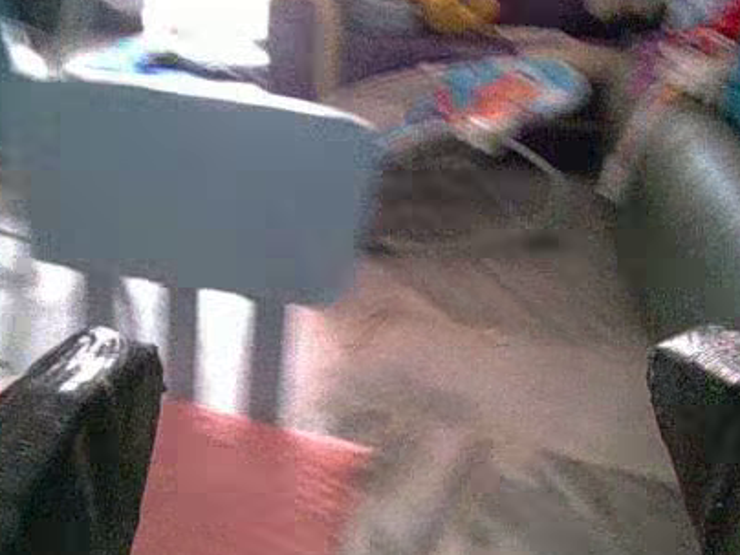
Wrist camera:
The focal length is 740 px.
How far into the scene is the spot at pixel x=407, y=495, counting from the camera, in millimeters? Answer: Somewhere near 1106 millimeters.
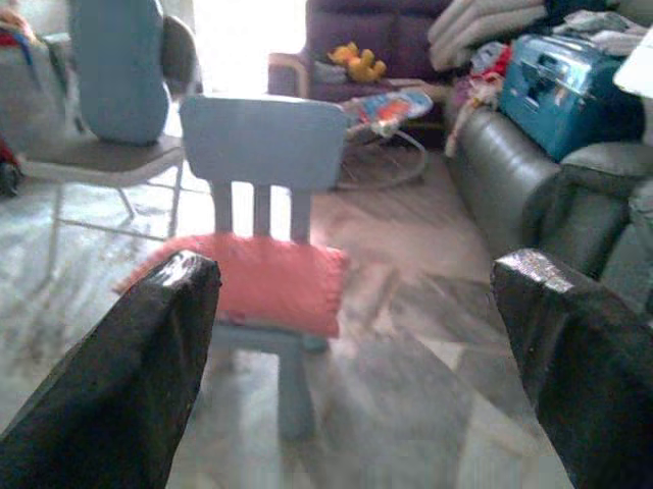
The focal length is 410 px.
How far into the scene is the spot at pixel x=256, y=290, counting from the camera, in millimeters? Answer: Somewhere near 777 millimeters.
